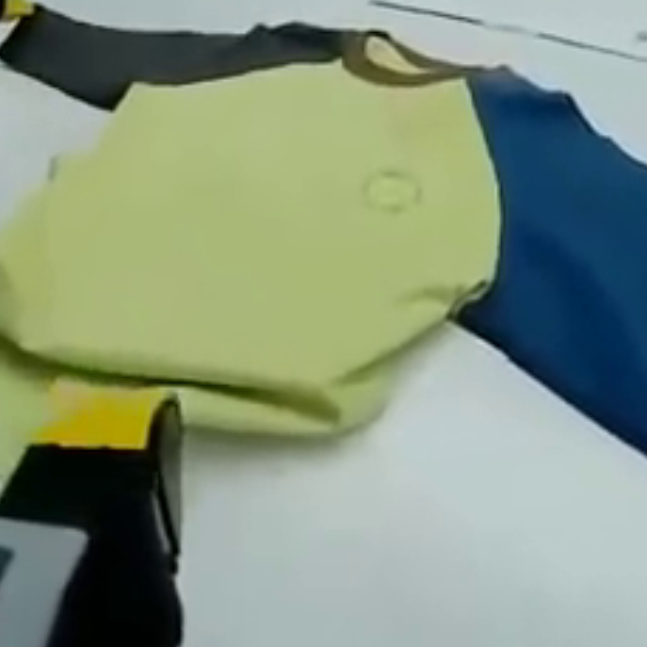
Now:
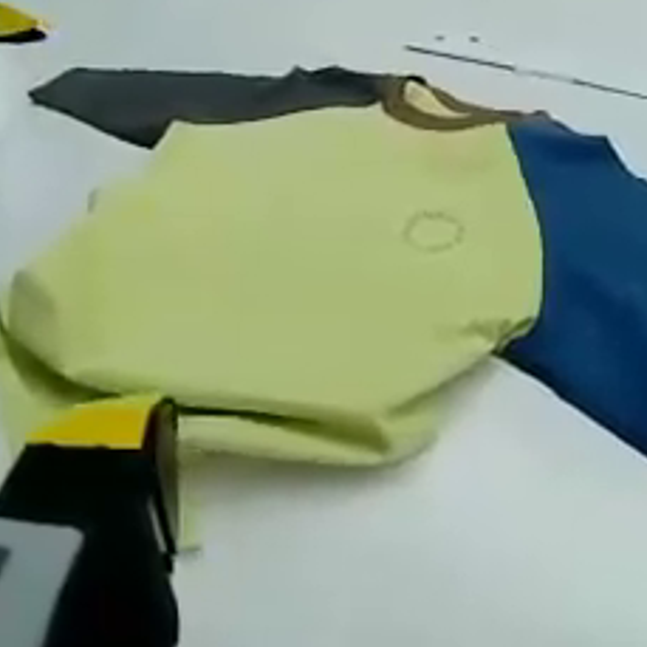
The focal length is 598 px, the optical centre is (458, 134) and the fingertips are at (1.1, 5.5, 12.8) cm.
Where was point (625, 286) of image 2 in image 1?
[585, 249]
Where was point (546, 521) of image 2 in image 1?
[500, 492]
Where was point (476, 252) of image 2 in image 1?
[433, 214]
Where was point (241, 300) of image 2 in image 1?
[196, 266]
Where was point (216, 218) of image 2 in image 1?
[173, 182]
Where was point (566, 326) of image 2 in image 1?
[522, 290]
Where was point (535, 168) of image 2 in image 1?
[495, 125]
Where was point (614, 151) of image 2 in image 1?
[577, 107]
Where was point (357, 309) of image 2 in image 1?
[311, 273]
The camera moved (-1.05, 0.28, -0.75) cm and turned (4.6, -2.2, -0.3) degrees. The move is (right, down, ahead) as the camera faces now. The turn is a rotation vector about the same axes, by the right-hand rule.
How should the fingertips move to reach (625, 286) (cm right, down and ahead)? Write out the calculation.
Same point in image 1: (585, 249)
Lens distortion: too large to triangulate
Estimated depth: about 26.7 cm
Right of the camera: about 7.8 cm
Down from the camera: about 7.2 cm
From the fingertips = (right, down, depth) - fingertips = (7.8, 7.2, 26.7) - (1.1, 5.5, 12.8) = (6.7, 1.7, 13.9) cm
Between the fingers? no
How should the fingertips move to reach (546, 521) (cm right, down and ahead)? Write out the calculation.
Same point in image 1: (500, 492)
Lens distortion: too large to triangulate
Estimated depth: about 17.4 cm
Right of the camera: about 3.0 cm
Down from the camera: about 13.4 cm
From the fingertips = (right, down, depth) - fingertips = (3.0, 13.4, 17.4) - (1.1, 5.5, 12.8) = (1.9, 7.9, 4.6) cm
Between the fingers? no
